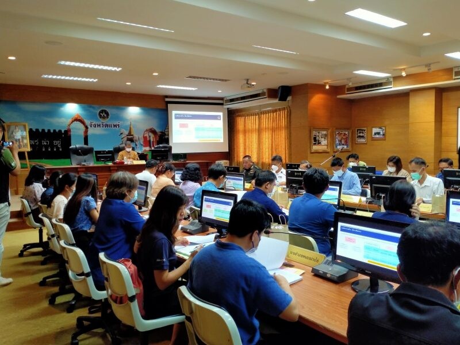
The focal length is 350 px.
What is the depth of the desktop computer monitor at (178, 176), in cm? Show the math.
Edges: (179, 168), (177, 184)
True span ≈ 34.5 cm
Span in the image = √((179 - 177)² + (184 - 168)²) = 16 px
Depth = focal length · true span / span in the image = 350 · 34.5 / 16 = 754.7 cm
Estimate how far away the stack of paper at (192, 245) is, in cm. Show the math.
Edges: (176, 253), (215, 233)
True span ≈ 36.1 cm
Span in the image = √((215 - 176)² + (253 - 233)²) = 44 px
Depth = focal length · true span / span in the image = 350 · 36.1 / 44 = 287.2 cm
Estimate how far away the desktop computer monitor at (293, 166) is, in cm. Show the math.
Edges: (285, 166), (299, 166)
True span ≈ 30.1 cm
Span in the image = 299 - 285 = 14 px
Depth = focal length · true span / span in the image = 350 · 30.1 / 14 = 752.5 cm
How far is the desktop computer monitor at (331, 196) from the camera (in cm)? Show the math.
Edges: (340, 181), (329, 203)
True span ≈ 30.9 cm
Span in the image = √((340 - 329)² + (203 - 181)²) = 25 px
Depth = focal length · true span / span in the image = 350 · 30.9 / 25 = 432.6 cm
